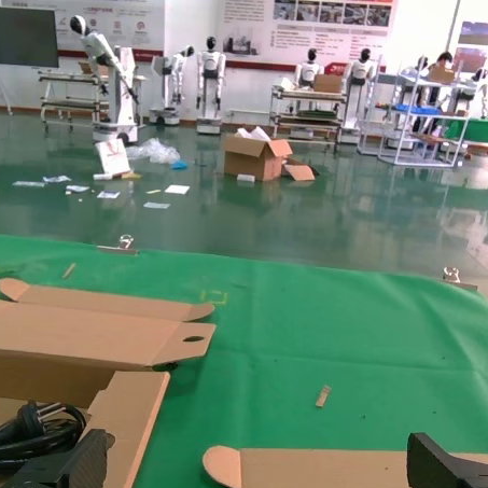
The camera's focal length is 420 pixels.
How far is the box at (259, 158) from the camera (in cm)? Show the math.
Real span ≈ 56.4 cm
Opposite edges: (226, 155), (281, 161)
Apparent span = √((281 - 226)² + (161 - 155)²) = 55 px
Depth = focal length · real span / apparent span = 420 · 56.4 / 55 = 430.7 cm
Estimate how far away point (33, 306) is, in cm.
55.7
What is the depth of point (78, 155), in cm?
469.7
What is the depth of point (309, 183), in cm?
427.6
